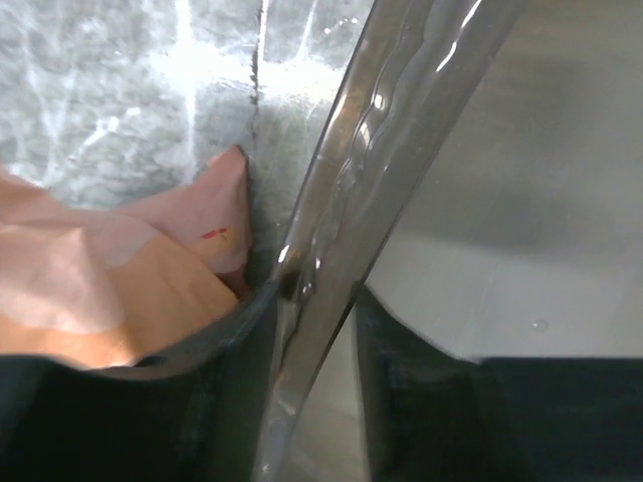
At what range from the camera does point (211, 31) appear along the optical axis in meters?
0.19

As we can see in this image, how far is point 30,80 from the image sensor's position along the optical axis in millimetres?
213

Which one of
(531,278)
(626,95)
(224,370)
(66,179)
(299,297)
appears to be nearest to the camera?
(224,370)

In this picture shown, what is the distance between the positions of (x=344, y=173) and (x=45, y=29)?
0.19 m

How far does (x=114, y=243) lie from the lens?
159 mm

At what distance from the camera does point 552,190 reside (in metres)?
0.18

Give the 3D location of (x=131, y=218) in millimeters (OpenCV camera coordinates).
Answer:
(-90, -9, 178)

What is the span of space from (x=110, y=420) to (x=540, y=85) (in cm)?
19.4

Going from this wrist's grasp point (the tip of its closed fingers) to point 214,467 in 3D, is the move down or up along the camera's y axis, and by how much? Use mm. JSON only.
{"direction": "down", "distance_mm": 22}

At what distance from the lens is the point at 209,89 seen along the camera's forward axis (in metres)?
0.20

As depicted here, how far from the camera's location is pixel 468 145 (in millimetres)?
184

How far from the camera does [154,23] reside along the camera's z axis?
0.19 metres

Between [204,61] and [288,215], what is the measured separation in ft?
0.29

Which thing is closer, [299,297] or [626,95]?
[299,297]

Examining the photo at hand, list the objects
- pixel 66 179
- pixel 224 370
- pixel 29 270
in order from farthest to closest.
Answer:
pixel 66 179 > pixel 29 270 > pixel 224 370

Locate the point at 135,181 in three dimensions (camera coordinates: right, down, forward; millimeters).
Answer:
(-110, -33, 223)

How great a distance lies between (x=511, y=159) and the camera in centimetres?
18.3

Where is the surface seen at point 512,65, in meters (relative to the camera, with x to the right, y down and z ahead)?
(0.080, -0.075, 0.170)

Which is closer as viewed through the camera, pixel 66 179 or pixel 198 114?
pixel 198 114

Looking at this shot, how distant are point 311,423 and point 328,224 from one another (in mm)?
183

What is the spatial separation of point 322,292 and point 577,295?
14.5 centimetres

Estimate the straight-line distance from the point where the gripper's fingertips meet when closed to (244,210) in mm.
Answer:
77

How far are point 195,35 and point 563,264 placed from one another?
0.21 metres

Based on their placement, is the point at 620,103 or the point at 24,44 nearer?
the point at 620,103

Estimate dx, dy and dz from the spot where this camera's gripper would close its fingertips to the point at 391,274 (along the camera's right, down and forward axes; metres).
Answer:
(0.039, 0.001, 0.063)

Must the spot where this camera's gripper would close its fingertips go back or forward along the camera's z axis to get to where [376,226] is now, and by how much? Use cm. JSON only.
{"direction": "back", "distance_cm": 2.2}

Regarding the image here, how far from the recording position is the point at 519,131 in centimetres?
17.8
